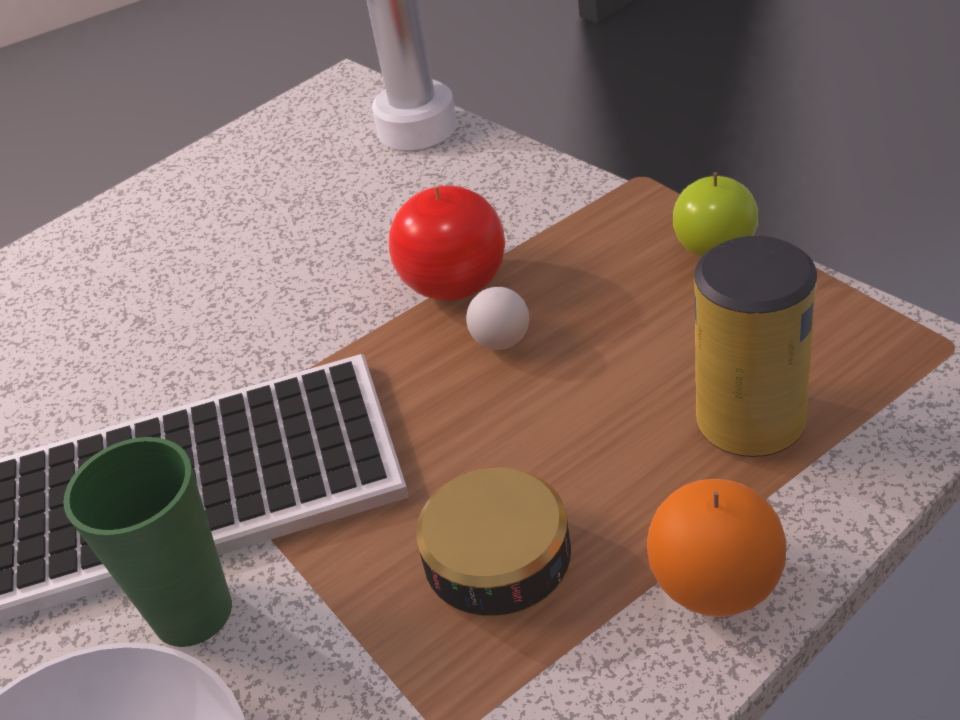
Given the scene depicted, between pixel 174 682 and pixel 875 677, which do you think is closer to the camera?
pixel 174 682

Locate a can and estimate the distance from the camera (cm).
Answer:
(494, 541), 64.0 cm

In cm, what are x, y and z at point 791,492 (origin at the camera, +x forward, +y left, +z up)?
(68.2, -18.1, -7.7)

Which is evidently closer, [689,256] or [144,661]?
[144,661]

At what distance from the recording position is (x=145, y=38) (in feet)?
8.96

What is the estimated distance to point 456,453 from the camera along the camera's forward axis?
0.74m

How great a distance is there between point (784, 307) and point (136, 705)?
40.1 centimetres

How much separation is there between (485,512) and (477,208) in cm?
24.7

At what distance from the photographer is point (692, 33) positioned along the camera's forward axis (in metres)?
2.40

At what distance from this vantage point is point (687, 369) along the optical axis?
2.521 feet

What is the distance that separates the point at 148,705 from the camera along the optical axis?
61.3cm

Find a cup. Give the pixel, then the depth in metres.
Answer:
(159, 547), 0.594 metres

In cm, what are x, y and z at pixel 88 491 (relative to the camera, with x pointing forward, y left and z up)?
(61.8, 20.6, -6.9)

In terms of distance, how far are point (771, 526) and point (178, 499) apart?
11.82 inches

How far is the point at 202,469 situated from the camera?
73.6cm

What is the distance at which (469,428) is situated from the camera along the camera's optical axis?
75.5cm

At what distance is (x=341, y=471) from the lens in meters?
0.72

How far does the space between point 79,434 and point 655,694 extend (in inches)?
17.06

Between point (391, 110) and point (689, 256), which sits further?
point (391, 110)
